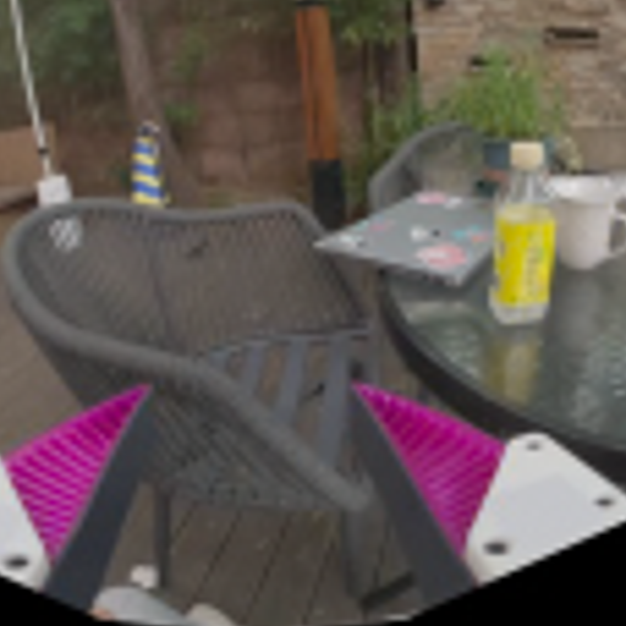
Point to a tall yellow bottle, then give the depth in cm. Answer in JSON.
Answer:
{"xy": [524, 249], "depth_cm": 43.2}

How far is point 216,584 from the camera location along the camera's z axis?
1.038 m

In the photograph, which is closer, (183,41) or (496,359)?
(496,359)

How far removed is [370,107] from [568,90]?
1655 mm

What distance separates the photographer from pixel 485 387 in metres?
0.388

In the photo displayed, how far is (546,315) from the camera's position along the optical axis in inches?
18.95

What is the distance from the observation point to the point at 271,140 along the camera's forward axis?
333.9cm

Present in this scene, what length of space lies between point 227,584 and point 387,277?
90.4 cm

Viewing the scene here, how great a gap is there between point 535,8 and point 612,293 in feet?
11.507

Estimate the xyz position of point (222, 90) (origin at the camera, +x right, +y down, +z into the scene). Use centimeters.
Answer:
(-64.8, -160.5, 318.1)

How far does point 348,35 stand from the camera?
2.921 metres

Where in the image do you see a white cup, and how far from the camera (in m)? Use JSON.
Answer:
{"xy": [590, 227], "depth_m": 0.508}

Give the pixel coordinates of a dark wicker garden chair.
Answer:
[205, 332]

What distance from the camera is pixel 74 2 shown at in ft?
8.687

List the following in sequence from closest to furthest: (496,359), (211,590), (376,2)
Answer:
(496,359)
(211,590)
(376,2)

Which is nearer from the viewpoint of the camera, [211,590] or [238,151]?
[211,590]

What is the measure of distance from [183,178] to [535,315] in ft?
10.716

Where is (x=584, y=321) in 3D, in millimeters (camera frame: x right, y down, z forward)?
(290, 25, 454)

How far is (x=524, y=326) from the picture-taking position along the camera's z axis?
0.470 metres

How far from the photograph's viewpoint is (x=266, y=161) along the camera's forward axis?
343.4 cm
